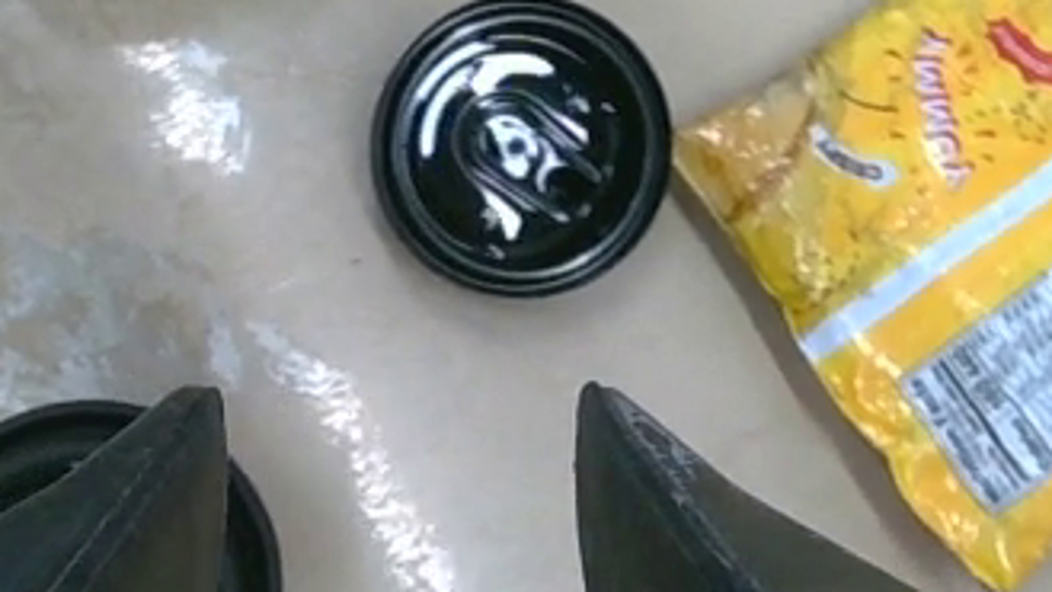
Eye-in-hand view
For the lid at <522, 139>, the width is 3 inches.
